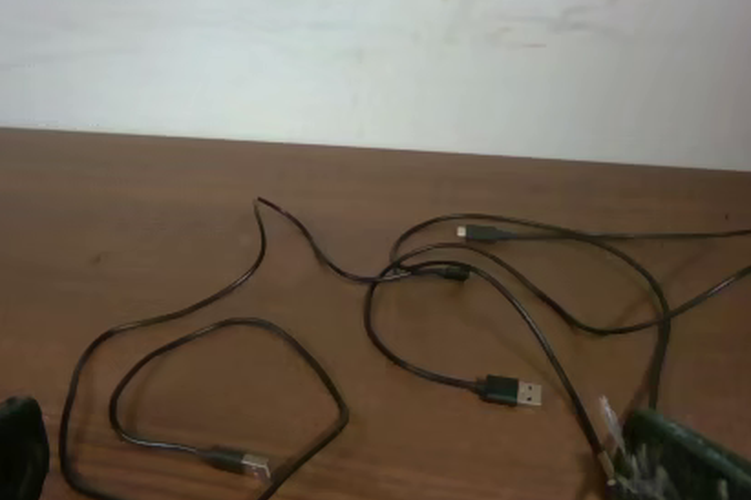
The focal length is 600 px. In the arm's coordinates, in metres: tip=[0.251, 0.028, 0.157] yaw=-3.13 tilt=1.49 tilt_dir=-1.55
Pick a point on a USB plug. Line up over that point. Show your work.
USB plug: at (514, 391)
Going straight down, the gripper lands: below the picture
Gap right in the picture ≈ 0.094 m
Gap up in the picture ≈ 0.173 m
Picture right, in the arm's axes = (cos(yaw), sin(yaw)) = (cos(-3.13), sin(-3.13)) = (-1.000, -0.012)
Picture up, in the arm's axes = (-sin(yaw), cos(yaw)) = (0.012, -1.000)
Move = gap right × picture right + gap up × picture up = 0.094 × (-1.000, -0.012) + 0.173 × (0.012, -1.000) = (-0.092, -0.174) m
Goal = tip + move = (0.251, 0.028) + (-0.092, -0.174) = (0.159, -0.146) m
Distance to move = √((-0.092)² + (-0.174)²) = 0.197 m
Lined up already (within 0.02 m)? 0.197 ≥ 0.02, so no
